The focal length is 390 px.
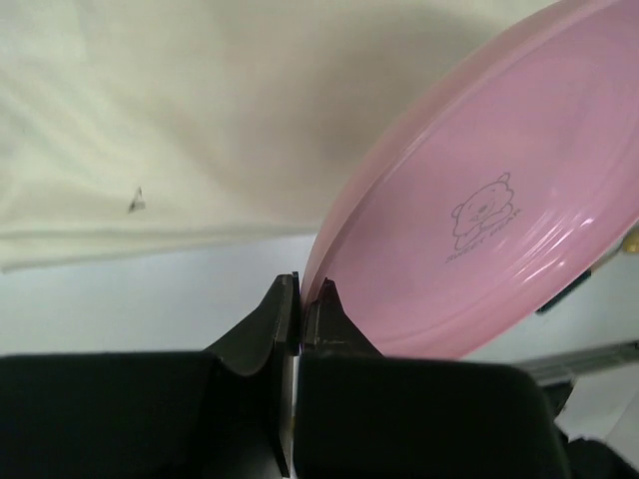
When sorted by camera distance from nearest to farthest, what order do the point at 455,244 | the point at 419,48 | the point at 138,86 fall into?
1. the point at 455,244
2. the point at 138,86
3. the point at 419,48

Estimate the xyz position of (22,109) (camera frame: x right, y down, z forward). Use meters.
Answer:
(-0.164, -0.074, 0.214)

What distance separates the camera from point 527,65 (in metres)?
0.114

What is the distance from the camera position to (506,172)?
0.513 feet

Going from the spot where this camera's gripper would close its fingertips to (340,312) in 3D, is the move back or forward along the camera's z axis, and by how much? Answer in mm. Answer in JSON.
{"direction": "back", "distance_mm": 43}

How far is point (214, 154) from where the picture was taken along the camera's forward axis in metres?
0.257

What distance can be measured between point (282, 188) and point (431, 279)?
13.6cm

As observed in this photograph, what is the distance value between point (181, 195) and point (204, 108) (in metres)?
0.058

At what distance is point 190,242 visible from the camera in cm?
27.6

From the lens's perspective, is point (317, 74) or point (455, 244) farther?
point (317, 74)

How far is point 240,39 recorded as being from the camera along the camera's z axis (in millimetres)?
233

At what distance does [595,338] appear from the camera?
0.551 meters

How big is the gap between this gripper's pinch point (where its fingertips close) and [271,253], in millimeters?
162

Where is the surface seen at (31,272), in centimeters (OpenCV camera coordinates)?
(-19.0, 2.0, 25.6)

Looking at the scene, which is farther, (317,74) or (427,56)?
(427,56)

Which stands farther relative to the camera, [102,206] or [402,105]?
[402,105]

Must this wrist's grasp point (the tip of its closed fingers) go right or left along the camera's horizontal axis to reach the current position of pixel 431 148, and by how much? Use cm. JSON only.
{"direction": "right", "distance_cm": 4.2}

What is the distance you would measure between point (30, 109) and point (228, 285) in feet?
0.556

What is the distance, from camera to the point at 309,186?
289mm

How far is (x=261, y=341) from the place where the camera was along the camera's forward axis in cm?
8.6

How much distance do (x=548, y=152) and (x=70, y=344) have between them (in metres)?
0.328

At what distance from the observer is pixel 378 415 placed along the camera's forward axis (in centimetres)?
3.1

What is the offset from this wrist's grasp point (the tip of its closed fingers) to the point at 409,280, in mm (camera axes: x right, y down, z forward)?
(48, 1, 32)

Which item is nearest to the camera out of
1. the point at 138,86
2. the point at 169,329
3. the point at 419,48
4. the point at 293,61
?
the point at 138,86

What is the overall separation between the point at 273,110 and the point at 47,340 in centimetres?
23.1

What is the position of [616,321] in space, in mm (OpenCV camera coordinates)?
(421, 112, 550)

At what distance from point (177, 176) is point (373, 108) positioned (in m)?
0.144
